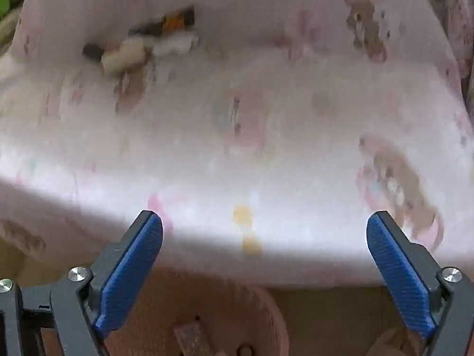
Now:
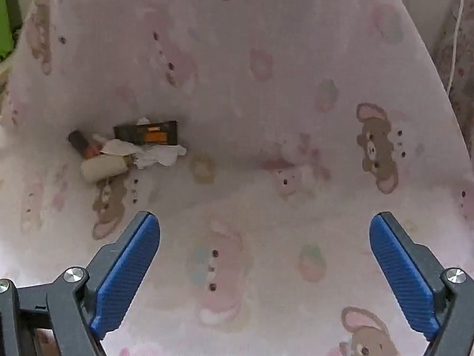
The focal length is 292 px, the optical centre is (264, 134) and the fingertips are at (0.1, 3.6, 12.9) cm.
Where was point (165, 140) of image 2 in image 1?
[182, 25]
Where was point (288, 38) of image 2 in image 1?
out of view
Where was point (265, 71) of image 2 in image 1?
out of view
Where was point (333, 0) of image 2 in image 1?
out of view
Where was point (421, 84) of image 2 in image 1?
out of view
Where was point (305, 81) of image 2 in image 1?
out of view
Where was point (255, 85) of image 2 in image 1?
out of view
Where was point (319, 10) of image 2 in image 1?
out of view
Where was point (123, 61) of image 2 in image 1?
out of view
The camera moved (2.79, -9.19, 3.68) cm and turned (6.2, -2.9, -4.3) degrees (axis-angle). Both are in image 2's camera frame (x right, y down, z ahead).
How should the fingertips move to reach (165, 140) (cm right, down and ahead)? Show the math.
Same point in image 1: (182, 25)
Lens distortion: too large to triangulate
Depth ≈ 25.5 cm
Right of the camera ≈ -9.1 cm
Down from the camera ≈ 0.6 cm
Offset = (right, down, depth) − fingertips = (-9.1, 0.6, 25.5) − (0.1, 3.6, 12.9) = (-9.2, -3.0, 12.6) cm
Is that point where the fingertips would close? no
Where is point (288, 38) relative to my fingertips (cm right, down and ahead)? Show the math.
Same point in image 1: out of view, so can't triangulate
Depth ≈ 20.8 cm
Right of the camera ≈ 1.7 cm
Down from the camera ≈ -7.1 cm
Offset = (right, down, depth) − fingertips = (1.7, -7.1, 20.8) − (0.1, 3.6, 12.9) = (1.6, -10.7, 7.9) cm
Is that point where the fingertips would close? no
